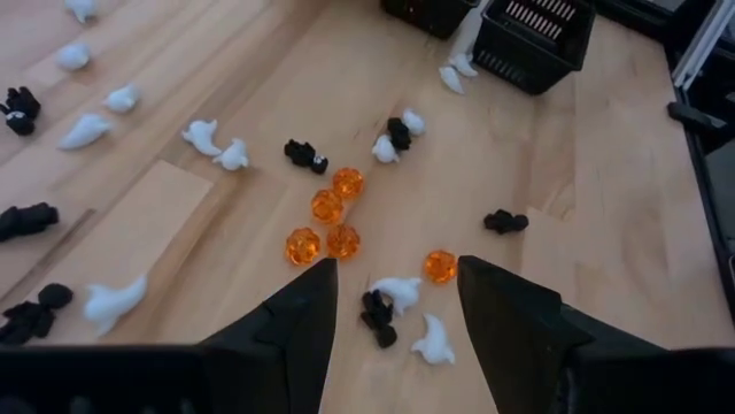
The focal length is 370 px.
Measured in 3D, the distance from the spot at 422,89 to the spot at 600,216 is 20 cm.
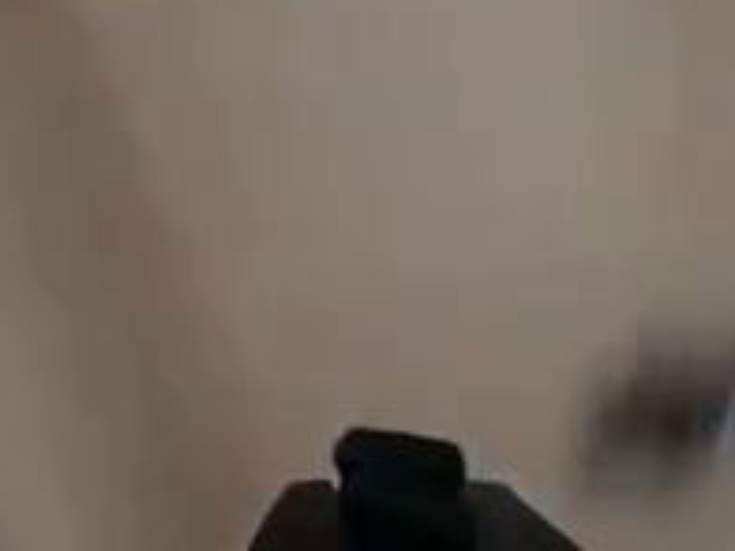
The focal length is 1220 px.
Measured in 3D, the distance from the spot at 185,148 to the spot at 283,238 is 2 cm.
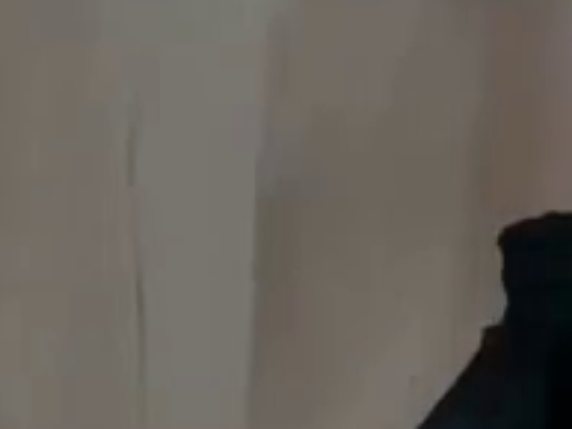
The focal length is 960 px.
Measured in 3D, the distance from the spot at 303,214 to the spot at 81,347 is 6 cm.
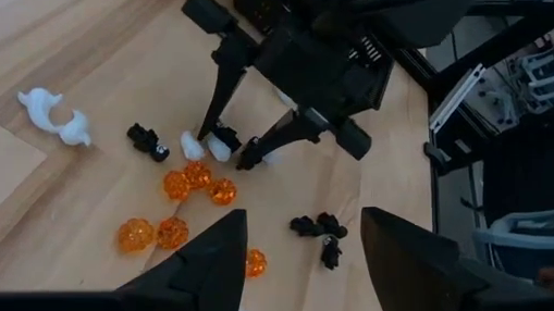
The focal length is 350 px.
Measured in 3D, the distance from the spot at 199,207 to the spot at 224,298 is 21 cm.
